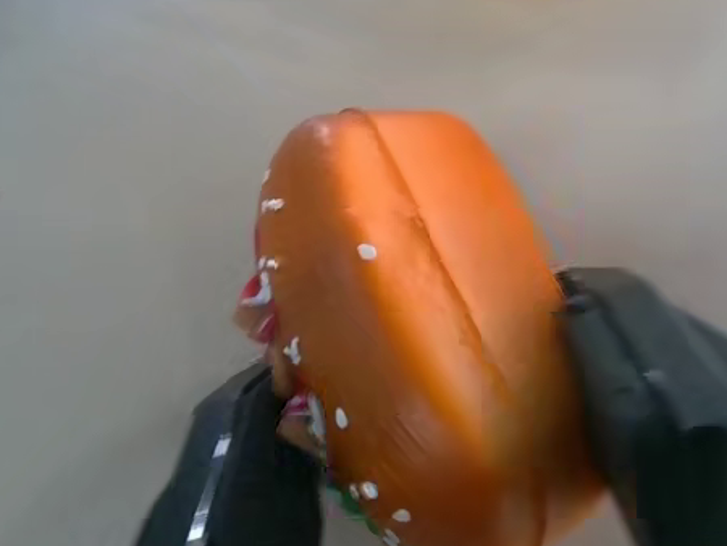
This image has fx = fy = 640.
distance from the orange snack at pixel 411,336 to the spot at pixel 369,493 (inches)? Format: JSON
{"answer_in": 0.8}
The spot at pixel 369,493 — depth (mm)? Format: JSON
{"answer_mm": 77}
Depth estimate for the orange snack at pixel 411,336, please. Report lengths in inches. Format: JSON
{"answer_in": 2.9}
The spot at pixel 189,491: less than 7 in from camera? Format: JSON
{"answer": true}
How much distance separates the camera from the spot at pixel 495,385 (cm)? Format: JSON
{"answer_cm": 7.3}
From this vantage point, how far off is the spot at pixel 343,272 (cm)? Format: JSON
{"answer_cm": 7.8}
